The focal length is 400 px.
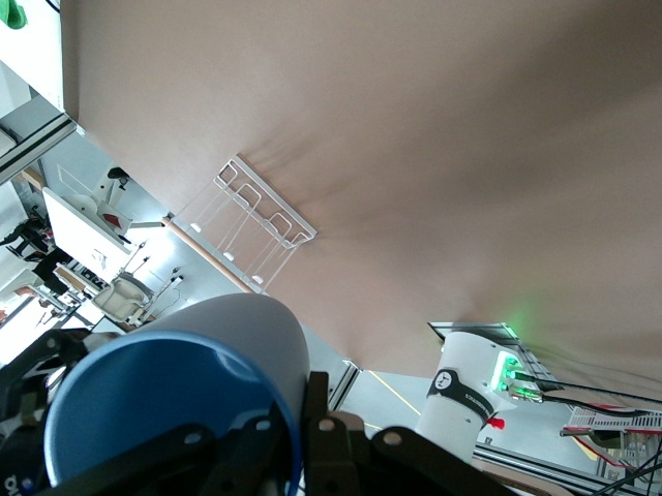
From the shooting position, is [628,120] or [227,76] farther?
[227,76]

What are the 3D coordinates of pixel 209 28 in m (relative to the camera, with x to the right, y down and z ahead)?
(-0.175, -0.312, 0.559)

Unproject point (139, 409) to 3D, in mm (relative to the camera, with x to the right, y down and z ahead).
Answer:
(-78, 64, 159)

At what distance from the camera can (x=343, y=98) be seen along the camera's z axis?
0.530m

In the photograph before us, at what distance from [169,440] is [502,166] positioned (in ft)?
1.564

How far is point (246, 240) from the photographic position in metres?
0.973

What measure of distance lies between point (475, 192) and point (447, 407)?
41.5cm

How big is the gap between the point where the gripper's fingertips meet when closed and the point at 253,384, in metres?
0.046

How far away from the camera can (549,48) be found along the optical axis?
0.362 metres

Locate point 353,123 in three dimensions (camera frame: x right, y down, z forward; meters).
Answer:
(0.027, -0.175, 0.555)

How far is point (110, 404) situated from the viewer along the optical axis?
0.484ft

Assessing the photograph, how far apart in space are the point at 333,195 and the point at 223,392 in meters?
0.550

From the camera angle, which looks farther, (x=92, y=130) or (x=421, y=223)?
(x=92, y=130)

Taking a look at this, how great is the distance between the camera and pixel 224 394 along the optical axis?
189 millimetres

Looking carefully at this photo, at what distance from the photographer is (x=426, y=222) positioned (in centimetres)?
63.5

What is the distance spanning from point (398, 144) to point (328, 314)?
0.725 meters

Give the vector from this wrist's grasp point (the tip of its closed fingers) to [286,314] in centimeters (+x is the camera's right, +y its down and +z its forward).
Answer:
(-1.0, -3.2, 0.9)

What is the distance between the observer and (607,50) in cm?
34.1

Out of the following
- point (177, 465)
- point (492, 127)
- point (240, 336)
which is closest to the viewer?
point (177, 465)

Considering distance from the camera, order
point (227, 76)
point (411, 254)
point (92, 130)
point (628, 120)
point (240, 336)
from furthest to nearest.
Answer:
point (92, 130)
point (411, 254)
point (227, 76)
point (628, 120)
point (240, 336)

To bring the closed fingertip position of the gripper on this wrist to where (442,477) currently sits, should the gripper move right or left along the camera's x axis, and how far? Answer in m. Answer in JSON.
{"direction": "right", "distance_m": 0.036}

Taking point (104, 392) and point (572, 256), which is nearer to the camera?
point (104, 392)

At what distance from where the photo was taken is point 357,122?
1.805 ft

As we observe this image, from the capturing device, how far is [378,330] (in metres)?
1.075

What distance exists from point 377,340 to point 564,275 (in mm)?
637

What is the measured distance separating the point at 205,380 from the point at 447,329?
2.471 feet

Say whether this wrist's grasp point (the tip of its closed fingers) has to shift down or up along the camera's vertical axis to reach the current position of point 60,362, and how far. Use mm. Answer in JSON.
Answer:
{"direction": "down", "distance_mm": 56}
